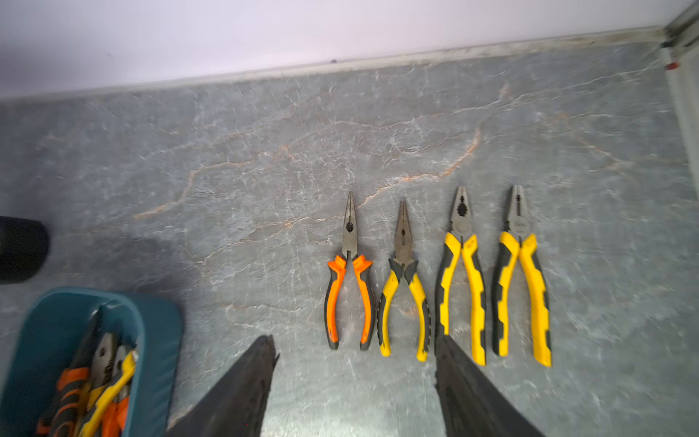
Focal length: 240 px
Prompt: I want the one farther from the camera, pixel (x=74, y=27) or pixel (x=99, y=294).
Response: pixel (x=74, y=27)

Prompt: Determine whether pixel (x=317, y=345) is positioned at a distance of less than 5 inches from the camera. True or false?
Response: false

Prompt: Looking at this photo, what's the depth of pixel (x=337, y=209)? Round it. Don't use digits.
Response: thirteen inches

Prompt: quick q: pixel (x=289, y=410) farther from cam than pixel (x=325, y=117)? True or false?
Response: false

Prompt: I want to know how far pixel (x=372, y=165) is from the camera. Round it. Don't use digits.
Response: thirteen inches

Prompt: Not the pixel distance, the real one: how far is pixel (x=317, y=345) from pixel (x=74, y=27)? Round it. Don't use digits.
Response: nineteen inches

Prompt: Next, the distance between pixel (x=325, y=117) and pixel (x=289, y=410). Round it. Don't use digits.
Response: fourteen inches

